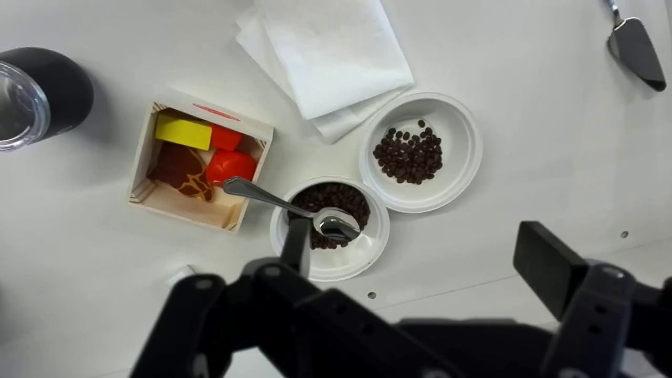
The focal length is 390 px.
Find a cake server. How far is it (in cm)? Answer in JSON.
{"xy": [638, 52], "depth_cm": 50.2}
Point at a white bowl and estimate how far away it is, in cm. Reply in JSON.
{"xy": [346, 264], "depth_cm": 55.2}
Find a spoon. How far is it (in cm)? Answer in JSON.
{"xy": [336, 223], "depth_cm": 51.9}
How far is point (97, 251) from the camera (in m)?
0.53
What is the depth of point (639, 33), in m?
0.49
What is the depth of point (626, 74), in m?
0.52
